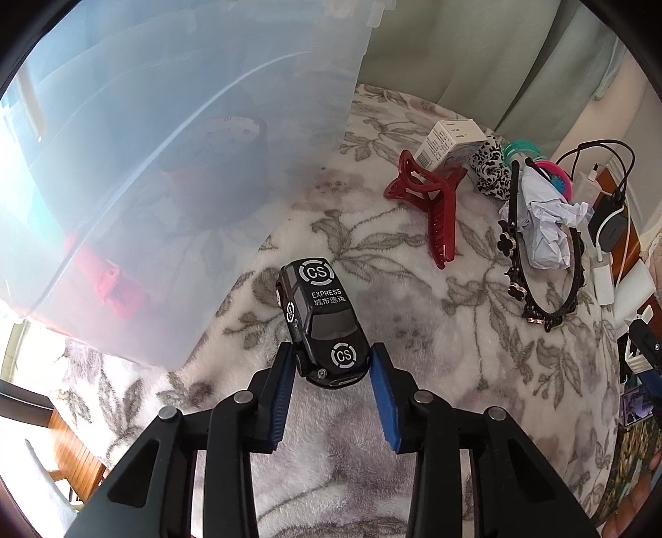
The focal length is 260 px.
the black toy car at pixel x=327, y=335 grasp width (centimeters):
3.2
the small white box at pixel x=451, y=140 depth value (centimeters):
15.0
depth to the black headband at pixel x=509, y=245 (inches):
5.5
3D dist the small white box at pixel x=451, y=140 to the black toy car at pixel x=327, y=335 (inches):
6.3
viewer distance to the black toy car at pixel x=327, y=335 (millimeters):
109
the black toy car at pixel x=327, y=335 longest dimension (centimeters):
6.3
